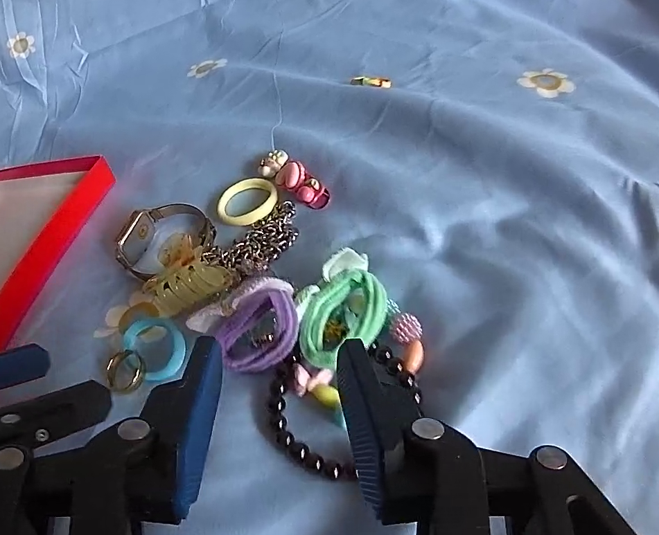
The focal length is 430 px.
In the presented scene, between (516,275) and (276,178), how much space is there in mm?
152

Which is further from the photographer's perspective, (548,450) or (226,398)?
(226,398)

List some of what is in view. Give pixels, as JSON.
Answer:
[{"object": "watch", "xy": [156, 239]}, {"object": "dark bead bracelet", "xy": [323, 439]}, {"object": "purple hair tie", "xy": [260, 329]}, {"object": "chain", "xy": [264, 242]}, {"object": "green hair tie", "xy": [340, 311]}]

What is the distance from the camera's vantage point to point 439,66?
0.320 metres

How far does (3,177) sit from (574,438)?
20.75 inches

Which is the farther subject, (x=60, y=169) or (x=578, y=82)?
(x=60, y=169)

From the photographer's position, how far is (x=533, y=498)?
6.5 centimetres

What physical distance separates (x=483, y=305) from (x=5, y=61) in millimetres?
677

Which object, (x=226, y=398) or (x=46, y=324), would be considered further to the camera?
(x=46, y=324)

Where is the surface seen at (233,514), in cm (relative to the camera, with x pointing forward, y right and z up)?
(13.6, -3.2, -9.2)

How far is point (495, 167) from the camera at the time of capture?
0.221m

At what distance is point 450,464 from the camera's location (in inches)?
2.83

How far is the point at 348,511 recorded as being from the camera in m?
0.132

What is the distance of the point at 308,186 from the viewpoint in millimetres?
239

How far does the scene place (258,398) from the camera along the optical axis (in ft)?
0.565

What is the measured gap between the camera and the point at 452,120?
24.0 cm

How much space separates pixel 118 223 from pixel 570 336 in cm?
29.2

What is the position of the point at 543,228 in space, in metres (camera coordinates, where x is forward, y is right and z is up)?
(0.194, 0.108, 0.018)
